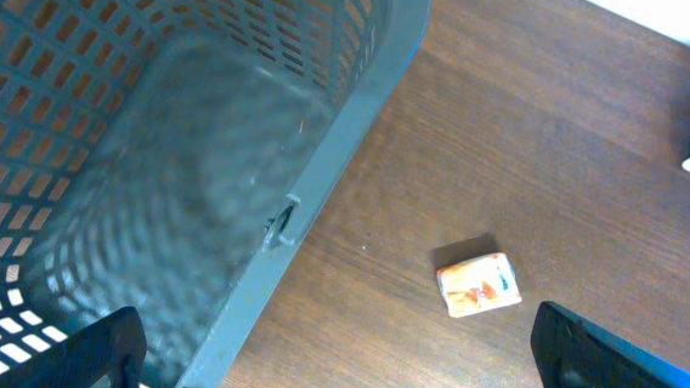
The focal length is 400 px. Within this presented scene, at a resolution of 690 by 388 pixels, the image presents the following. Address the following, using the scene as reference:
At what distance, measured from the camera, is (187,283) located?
42.9 cm

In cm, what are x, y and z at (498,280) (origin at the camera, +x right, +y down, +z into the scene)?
(16.5, 9.3, 42.6)

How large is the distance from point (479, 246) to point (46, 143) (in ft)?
1.516

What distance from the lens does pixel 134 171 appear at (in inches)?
17.36

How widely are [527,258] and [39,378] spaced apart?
0.467 m

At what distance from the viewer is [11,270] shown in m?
0.406

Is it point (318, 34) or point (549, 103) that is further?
point (549, 103)

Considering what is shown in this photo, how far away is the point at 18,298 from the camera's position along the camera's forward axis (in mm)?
409

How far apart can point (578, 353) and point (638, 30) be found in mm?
551

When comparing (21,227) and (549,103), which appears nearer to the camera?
(21,227)

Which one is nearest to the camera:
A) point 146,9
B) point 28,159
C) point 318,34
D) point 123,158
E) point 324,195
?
point 324,195

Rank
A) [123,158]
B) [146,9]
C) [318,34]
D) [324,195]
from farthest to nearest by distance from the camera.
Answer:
[123,158]
[146,9]
[318,34]
[324,195]

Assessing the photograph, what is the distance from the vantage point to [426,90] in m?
0.471

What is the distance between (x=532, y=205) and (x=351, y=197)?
8.24 inches

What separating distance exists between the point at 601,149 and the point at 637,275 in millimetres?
149

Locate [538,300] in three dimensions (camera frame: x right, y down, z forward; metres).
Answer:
(0.218, 0.120, 0.446)

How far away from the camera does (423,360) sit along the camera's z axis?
1.452 feet

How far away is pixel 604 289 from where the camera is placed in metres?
0.446

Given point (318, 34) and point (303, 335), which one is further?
point (303, 335)

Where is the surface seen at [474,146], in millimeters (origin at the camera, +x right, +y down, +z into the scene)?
(152, -57, 463)

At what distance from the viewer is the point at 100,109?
412 mm

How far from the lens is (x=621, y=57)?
47.0 centimetres

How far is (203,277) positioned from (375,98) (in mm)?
329
